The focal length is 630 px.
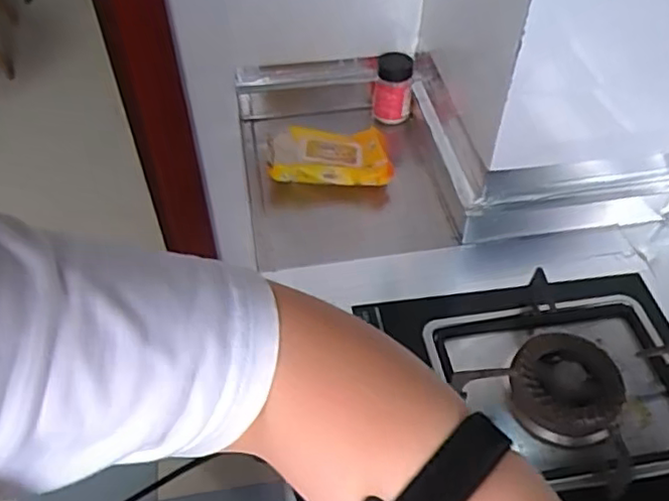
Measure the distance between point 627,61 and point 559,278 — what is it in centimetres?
28.8

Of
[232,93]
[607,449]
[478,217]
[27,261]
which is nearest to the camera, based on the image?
[27,261]

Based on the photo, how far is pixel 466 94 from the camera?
40.58 inches

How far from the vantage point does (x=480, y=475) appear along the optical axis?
242 mm

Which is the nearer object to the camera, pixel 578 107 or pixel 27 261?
pixel 27 261

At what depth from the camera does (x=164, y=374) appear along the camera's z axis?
0.802 feet

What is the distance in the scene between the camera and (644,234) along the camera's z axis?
93.2cm

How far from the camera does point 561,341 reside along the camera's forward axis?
0.733m

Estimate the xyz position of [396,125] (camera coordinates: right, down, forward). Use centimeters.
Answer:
(10.5, -21.1, 106.9)

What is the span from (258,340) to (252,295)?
2.0 cm

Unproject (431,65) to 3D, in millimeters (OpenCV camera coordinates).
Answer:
(162, -308, 1051)

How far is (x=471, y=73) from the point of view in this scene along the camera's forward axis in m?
1.017

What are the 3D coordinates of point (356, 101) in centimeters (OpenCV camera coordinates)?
(3.7, -25.2, 106.6)

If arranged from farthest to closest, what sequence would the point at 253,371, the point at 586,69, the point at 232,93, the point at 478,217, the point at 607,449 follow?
the point at 232,93 > the point at 478,217 > the point at 586,69 > the point at 607,449 > the point at 253,371

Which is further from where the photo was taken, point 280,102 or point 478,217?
point 280,102

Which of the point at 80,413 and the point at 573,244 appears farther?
the point at 573,244

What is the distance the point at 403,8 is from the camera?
3.715 ft

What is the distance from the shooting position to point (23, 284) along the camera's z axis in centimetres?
22.9

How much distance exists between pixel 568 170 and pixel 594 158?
3.9 centimetres

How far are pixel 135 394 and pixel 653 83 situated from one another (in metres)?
0.785

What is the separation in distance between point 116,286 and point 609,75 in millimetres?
725

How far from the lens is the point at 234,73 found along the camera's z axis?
3.359 ft

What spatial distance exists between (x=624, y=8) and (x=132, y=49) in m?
0.713
